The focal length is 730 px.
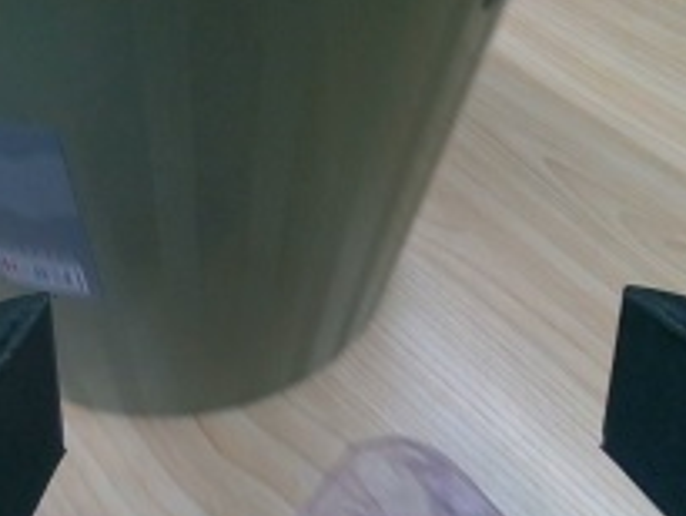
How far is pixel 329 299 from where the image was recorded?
0.198 m

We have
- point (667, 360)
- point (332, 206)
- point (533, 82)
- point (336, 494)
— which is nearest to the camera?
point (667, 360)

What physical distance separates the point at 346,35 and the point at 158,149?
0.123 feet

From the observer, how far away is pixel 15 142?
12.1 centimetres

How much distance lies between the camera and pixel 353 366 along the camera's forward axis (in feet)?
0.783

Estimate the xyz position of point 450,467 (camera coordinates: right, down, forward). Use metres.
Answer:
(0.031, 0.062, 0.220)

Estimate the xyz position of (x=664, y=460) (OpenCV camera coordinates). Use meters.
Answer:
(0.038, 0.024, 0.090)

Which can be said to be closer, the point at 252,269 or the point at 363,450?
the point at 252,269

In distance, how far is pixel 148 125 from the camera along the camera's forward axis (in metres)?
0.121

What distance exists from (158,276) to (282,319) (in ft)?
0.144

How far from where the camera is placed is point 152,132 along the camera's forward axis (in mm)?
122

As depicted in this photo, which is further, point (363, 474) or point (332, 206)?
point (363, 474)

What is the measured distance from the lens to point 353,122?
140mm

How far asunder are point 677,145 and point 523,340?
0.457ft

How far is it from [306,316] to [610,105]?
0.219 metres

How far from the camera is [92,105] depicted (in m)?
0.115

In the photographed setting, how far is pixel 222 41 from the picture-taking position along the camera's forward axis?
11.1 cm

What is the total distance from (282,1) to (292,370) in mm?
132

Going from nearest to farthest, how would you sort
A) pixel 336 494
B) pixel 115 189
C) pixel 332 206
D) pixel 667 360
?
pixel 667 360 < pixel 115 189 < pixel 332 206 < pixel 336 494

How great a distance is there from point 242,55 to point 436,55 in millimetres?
44

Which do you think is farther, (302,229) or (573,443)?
(573,443)

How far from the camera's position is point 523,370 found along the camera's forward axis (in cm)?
24.7

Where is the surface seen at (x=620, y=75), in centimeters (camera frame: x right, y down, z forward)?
(13.2, -8.7, 36.5)
